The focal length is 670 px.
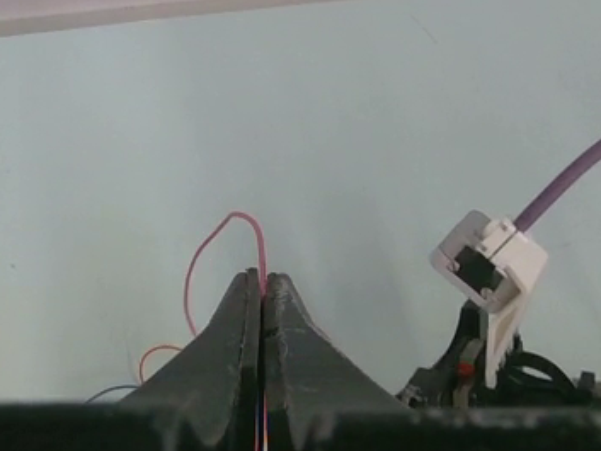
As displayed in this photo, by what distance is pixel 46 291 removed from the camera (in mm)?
516

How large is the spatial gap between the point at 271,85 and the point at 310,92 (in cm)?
3.8

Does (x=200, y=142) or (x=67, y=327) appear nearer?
(x=67, y=327)

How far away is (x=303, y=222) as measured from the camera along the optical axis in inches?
22.59

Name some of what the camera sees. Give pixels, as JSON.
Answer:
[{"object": "thin pink-red cable", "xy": [259, 242]}]

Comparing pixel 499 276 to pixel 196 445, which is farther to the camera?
pixel 499 276

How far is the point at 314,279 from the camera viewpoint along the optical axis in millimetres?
551

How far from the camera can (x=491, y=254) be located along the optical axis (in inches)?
12.23

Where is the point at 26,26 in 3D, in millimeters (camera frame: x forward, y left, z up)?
(632, 269, 195)

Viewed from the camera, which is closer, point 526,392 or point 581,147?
point 526,392

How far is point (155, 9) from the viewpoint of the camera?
26.11 inches

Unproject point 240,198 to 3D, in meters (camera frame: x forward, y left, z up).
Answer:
(0.576, 0.052, 0.024)

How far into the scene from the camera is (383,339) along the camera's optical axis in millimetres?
537

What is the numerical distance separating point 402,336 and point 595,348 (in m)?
0.162

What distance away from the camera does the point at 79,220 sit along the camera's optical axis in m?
0.546

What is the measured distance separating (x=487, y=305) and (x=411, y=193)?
29.4 cm

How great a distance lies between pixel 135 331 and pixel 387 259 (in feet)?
0.707

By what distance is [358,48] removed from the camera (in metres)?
0.671
